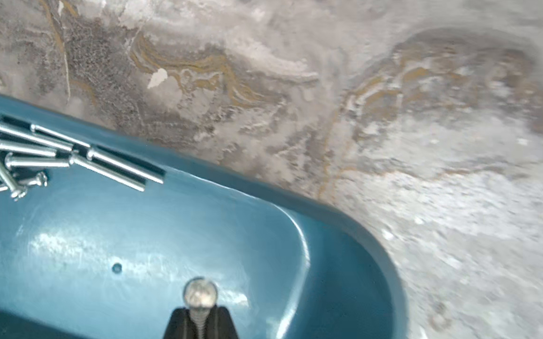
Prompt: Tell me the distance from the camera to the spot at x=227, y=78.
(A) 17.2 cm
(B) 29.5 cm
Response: A

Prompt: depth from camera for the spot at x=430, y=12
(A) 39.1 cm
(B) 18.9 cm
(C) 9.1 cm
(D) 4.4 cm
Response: B

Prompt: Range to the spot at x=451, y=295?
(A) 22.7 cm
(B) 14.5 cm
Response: A

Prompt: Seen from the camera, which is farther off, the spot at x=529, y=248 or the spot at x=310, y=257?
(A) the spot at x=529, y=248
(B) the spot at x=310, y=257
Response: A

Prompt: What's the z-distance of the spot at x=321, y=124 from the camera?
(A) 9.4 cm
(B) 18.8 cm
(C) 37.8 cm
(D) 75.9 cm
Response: B

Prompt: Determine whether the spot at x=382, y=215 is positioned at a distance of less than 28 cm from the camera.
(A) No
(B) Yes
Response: B

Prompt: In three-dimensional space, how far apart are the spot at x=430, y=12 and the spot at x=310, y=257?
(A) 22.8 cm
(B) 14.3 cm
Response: B

